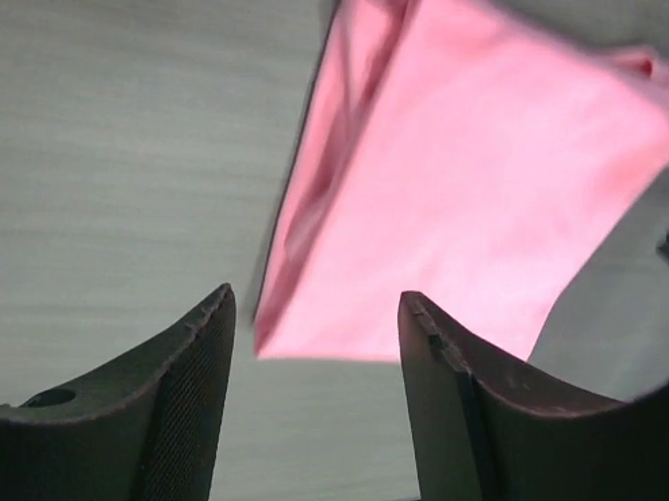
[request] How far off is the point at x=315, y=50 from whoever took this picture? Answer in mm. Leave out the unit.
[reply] 244
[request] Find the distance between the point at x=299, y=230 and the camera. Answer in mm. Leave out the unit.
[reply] 288
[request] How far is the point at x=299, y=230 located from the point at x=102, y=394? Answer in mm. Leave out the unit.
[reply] 218
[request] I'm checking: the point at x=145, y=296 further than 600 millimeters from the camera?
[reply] No.
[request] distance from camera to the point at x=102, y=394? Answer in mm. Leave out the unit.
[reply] 72
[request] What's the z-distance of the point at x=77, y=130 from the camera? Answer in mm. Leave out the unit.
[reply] 230
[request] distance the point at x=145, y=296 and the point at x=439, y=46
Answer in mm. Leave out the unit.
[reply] 199
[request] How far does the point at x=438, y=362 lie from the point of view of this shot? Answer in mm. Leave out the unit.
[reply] 96
